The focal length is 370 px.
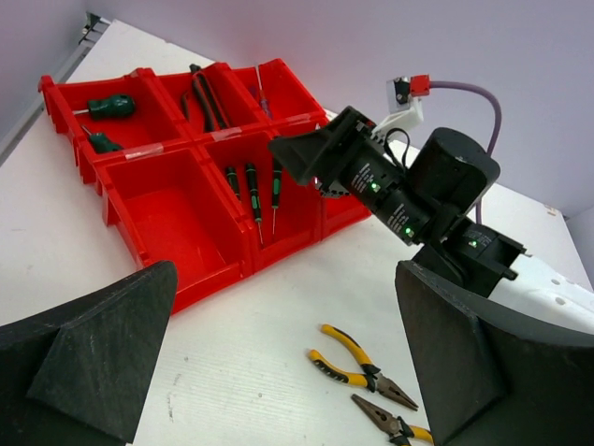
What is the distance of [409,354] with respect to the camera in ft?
1.68

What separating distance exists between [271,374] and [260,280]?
0.386ft

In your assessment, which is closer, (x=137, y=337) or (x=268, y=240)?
(x=137, y=337)

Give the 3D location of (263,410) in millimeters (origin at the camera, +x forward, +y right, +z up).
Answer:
(400, -37, -208)

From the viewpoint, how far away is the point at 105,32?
23.84 inches

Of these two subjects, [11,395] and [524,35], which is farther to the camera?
[524,35]

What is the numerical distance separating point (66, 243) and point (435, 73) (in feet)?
2.12

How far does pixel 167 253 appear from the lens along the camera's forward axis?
17.60 inches

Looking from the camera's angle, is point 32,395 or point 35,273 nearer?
point 32,395

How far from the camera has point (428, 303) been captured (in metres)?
0.11

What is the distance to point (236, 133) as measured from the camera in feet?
1.60

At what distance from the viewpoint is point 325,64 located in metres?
0.67

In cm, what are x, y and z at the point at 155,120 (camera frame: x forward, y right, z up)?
(48.6, -18.8, 13.7)

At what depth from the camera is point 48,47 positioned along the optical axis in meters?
0.53

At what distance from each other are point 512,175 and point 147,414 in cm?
86.9

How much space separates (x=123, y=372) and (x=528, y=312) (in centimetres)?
31.9

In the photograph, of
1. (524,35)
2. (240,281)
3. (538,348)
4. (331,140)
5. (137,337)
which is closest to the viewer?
(538,348)

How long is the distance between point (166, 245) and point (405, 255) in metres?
0.38

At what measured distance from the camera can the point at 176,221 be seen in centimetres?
47.5

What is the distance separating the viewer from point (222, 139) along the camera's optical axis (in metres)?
0.47

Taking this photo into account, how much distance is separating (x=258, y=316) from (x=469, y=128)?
595 millimetres

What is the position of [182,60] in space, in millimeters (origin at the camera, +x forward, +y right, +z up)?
(644, -201, 286)

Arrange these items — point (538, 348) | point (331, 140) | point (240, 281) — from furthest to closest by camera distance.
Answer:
point (240, 281) → point (331, 140) → point (538, 348)
